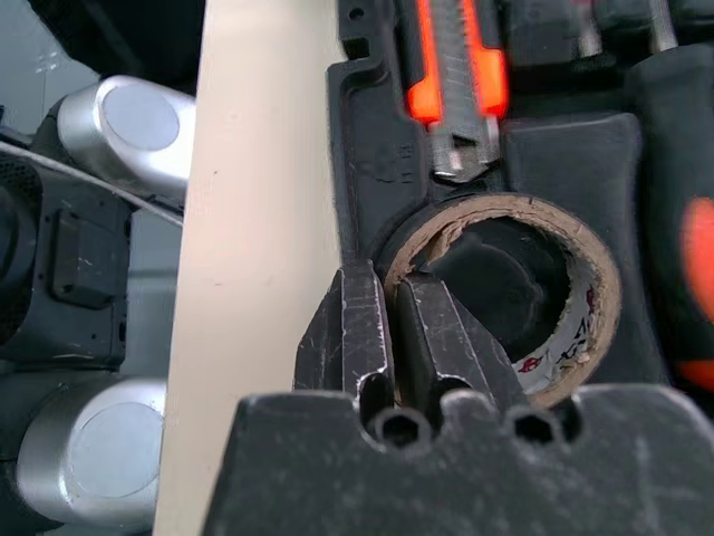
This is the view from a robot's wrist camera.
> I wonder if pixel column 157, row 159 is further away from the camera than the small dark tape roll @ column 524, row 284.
yep
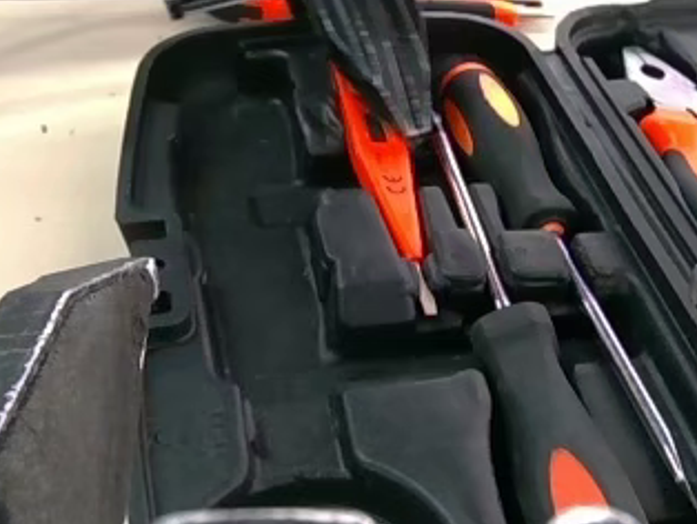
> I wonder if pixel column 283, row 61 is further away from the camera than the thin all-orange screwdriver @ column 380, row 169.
yep
